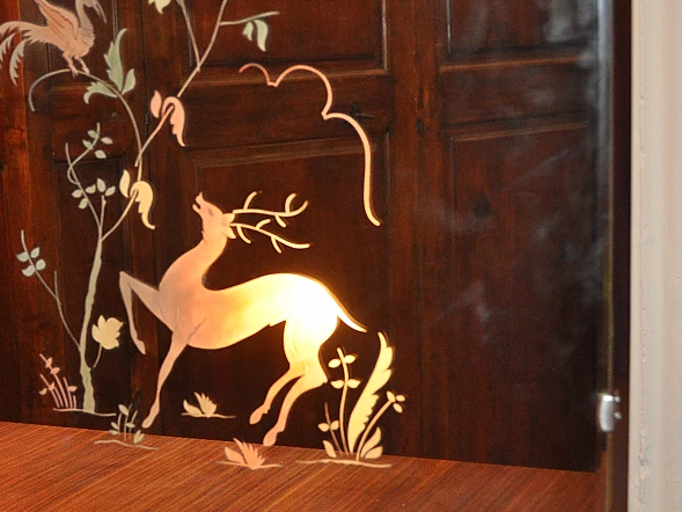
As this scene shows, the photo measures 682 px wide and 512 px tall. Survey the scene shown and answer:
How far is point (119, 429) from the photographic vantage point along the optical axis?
864mm

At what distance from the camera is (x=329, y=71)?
0.77m

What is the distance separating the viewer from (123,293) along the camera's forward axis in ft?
2.78

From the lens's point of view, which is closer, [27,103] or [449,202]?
[449,202]

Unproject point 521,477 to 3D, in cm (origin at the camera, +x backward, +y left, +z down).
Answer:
(-75, -10, 13)

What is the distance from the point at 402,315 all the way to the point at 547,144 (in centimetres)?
13

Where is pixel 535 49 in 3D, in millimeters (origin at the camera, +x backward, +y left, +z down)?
(-691, -103, -110)

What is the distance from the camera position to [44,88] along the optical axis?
2.84ft

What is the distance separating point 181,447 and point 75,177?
200mm

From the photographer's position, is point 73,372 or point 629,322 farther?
point 73,372

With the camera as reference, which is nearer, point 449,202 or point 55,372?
point 449,202

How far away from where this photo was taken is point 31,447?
2.99 feet

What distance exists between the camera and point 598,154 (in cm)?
66

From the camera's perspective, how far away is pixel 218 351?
813 mm

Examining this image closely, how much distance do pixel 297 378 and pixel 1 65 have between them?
327 mm

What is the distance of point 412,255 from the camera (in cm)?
75

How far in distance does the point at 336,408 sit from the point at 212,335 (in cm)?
10

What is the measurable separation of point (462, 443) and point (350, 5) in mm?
272

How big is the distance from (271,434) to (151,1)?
0.95 feet

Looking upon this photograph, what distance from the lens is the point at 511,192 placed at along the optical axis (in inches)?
27.7

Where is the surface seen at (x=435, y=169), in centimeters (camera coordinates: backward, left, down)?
(-74, -5, -5)
